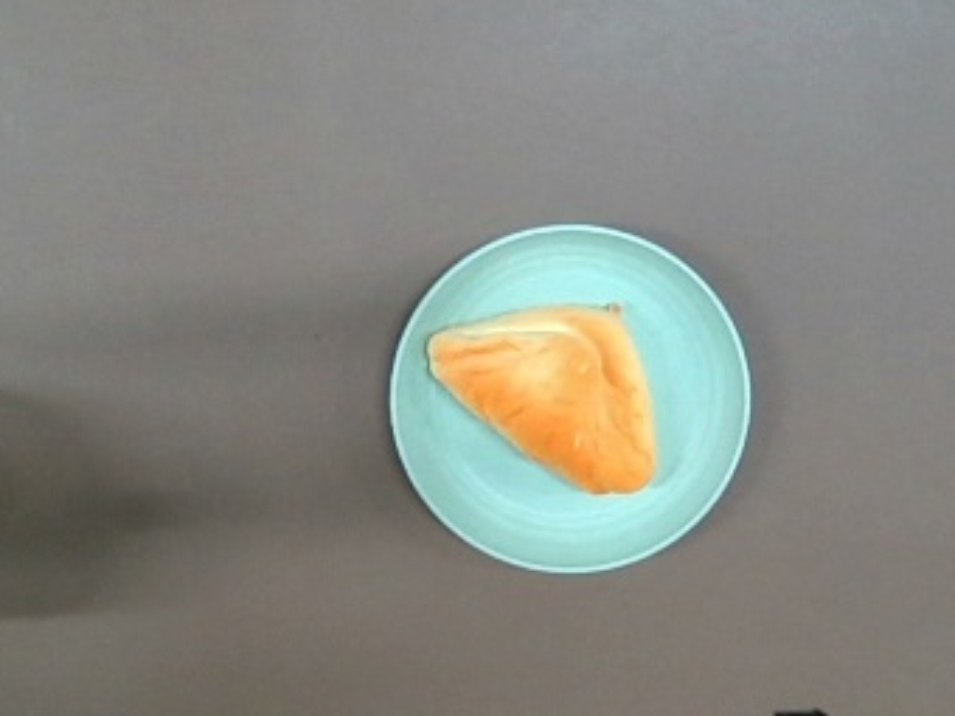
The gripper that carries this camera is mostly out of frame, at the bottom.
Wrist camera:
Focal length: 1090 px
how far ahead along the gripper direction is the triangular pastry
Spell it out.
forty-three centimetres

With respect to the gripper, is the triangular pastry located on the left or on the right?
right

